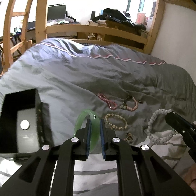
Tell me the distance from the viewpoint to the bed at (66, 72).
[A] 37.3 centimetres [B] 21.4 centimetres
A

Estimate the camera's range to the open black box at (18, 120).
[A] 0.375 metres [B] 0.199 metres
B

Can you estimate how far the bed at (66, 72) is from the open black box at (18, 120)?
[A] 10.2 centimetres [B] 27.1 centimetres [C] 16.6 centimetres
B

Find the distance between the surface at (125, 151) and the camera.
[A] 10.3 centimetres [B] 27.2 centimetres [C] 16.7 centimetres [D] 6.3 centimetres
D

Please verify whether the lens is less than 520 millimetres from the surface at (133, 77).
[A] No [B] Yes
B

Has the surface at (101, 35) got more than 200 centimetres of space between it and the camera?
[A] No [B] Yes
A

